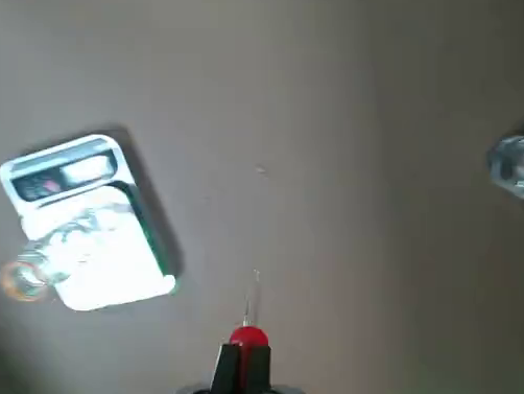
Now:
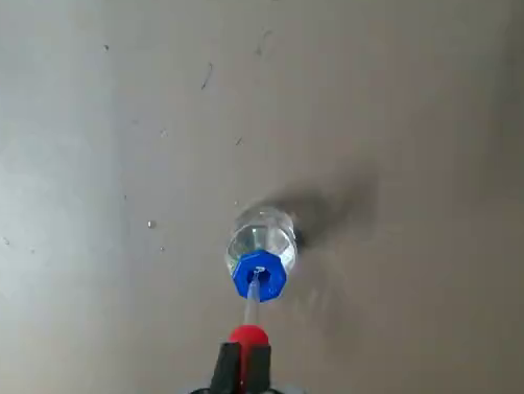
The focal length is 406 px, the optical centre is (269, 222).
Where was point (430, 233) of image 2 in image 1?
out of view
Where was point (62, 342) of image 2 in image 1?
[348, 288]
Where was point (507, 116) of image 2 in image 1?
out of view
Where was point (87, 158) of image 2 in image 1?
[357, 135]
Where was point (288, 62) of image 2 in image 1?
[522, 7]
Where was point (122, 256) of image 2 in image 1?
[392, 208]
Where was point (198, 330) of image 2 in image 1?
[460, 254]
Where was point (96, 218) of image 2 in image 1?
[369, 182]
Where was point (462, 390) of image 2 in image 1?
out of view
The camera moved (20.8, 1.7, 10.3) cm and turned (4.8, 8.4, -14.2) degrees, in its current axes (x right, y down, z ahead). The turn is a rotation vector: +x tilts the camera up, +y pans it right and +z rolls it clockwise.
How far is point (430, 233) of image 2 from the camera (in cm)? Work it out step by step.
Match in image 1: out of view, so can't triangulate
Estimated depth ≈ 37.7 cm
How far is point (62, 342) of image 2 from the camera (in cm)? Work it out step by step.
Match in image 1: (348, 288)
Lens distortion: small
Corrected for the turn = (348, 288) rotated by (-4.8, -8.4, 14.2) degrees = (266, 332)
Parallax in x = 266 - 62 = 204 px
Pixels from centre = 266 - 269 = -3 px
Depth = (focal length × move right - pixels from centre × move ahead) / parallax = (406 × 20.8 - (-3) × 10.3) / 204 = (8444.8 - (-30.9)) / 204 = 8475.7 / 204 = 41.5 cm
